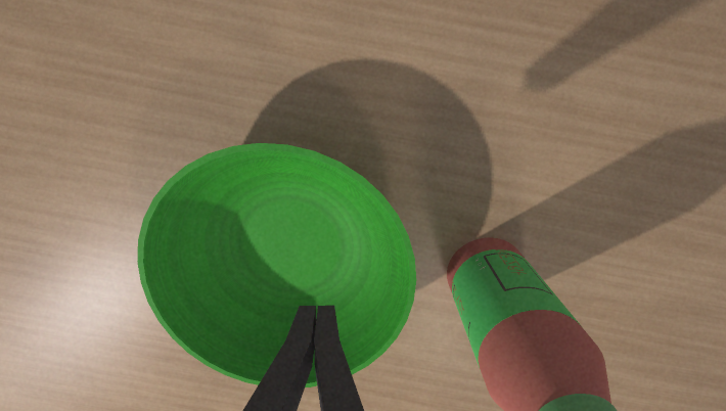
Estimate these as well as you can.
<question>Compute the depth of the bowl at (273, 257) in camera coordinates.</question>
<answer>220mm</answer>
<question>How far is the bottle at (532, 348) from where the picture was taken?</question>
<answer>140mm</answer>
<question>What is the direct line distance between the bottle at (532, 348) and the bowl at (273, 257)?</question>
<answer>144mm</answer>
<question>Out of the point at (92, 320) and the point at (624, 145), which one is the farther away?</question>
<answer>the point at (92, 320)</answer>
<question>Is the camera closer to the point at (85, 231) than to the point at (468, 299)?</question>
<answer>no</answer>
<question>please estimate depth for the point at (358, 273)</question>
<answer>218mm</answer>
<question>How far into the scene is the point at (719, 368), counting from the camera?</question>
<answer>249mm</answer>
